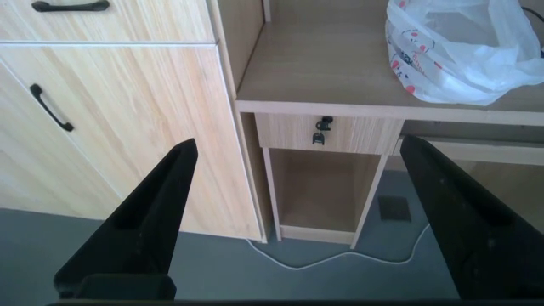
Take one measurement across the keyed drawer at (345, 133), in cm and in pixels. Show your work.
True size ≈ 28.1 cm
Edge pixels: (258, 129), (398, 137)
Size in pixels = √((398 − 258)² + (137 − 129)²) = 140 px
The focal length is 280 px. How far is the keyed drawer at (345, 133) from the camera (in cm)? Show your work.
Distance = focal length × true size ÷ size in pixels = 280 × 28.1 ÷ 140 = 56.2 cm
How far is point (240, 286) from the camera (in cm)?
95.0
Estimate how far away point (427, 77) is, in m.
0.462
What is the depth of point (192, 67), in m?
0.480
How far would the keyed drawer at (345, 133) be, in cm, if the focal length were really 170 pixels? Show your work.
Distance = focal length × true size ÷ size in pixels = 170 × 28.1 ÷ 140 = 34.1 cm
